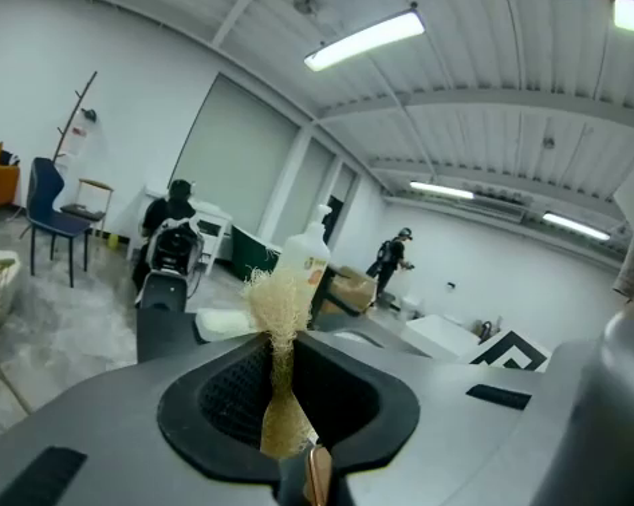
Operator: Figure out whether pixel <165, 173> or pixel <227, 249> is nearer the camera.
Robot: pixel <165, 173>
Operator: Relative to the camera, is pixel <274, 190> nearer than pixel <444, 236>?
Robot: yep
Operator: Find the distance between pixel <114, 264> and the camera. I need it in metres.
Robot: ~1.4 metres
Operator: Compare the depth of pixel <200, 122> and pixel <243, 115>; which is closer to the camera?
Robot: pixel <200, 122>
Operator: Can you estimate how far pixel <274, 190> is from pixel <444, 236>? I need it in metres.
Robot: ~3.8 metres
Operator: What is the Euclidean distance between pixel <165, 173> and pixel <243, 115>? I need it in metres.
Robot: ~1.4 metres
